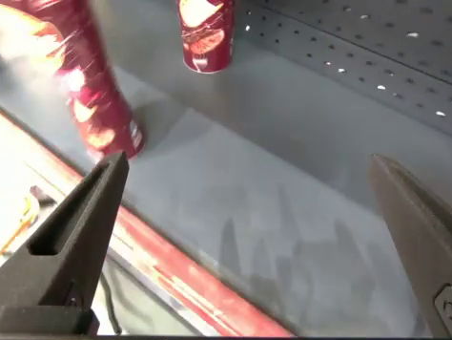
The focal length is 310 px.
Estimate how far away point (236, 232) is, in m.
0.328
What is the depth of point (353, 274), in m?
0.312
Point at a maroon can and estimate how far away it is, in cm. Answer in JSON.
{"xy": [206, 14], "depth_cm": 35.3}
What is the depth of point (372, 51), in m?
0.369
